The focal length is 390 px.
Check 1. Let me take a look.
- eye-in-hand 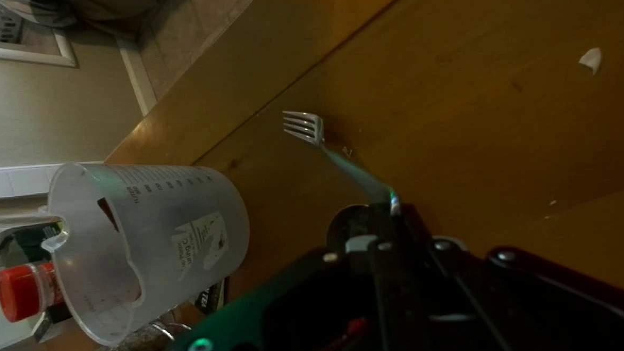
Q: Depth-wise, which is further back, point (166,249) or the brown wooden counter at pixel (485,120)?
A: point (166,249)
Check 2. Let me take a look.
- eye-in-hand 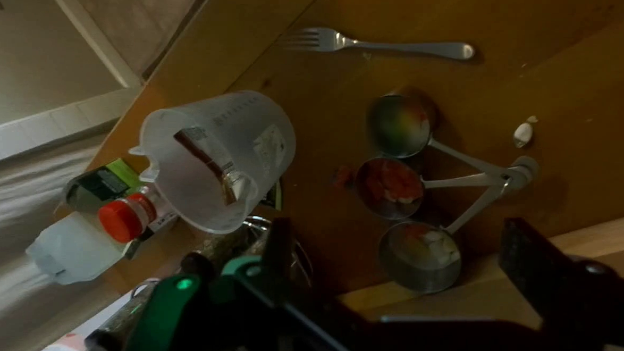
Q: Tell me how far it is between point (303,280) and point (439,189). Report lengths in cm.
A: 23.9 centimeters
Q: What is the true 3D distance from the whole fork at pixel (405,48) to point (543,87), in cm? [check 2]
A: 11.8 centimeters
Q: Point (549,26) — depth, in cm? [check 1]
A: 19.9 centimeters
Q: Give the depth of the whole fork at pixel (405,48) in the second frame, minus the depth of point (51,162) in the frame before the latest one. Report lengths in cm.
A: -112.9 centimeters
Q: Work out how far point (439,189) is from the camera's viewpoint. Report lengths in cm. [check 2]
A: 40.2 centimeters
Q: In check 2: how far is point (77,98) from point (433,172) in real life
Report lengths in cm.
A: 167.3 centimeters
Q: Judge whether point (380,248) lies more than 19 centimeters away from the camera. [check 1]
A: no
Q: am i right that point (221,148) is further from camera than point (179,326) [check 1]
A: no
